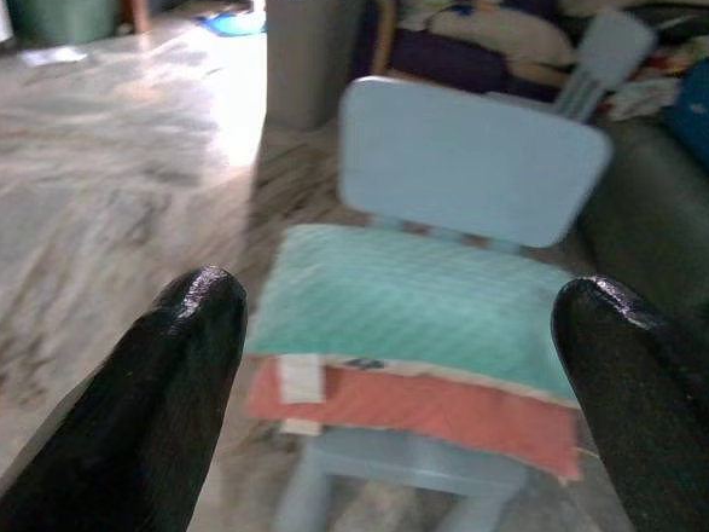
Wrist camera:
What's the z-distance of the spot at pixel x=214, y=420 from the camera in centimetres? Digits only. 8.8
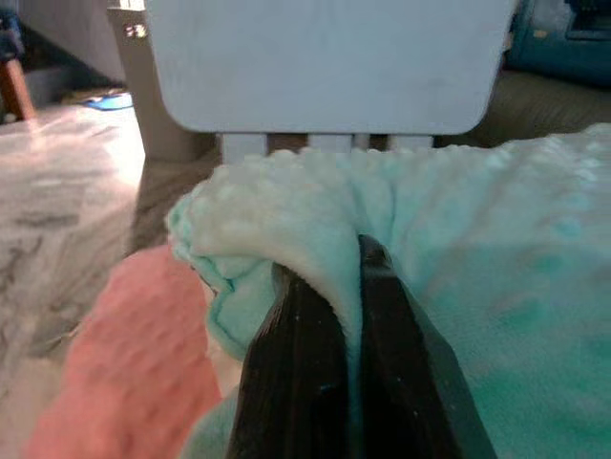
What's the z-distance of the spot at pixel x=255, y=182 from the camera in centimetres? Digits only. 12.2
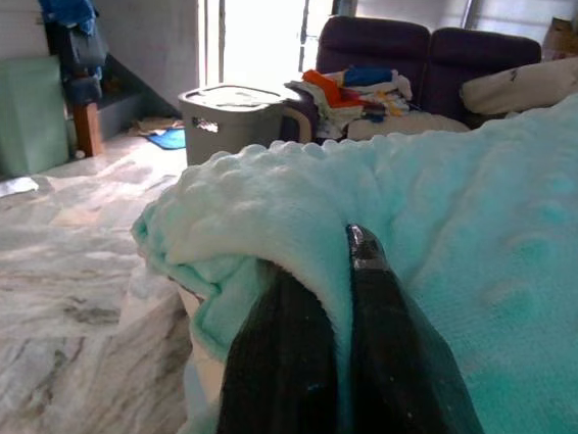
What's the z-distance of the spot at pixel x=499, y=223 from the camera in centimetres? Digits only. 11.4
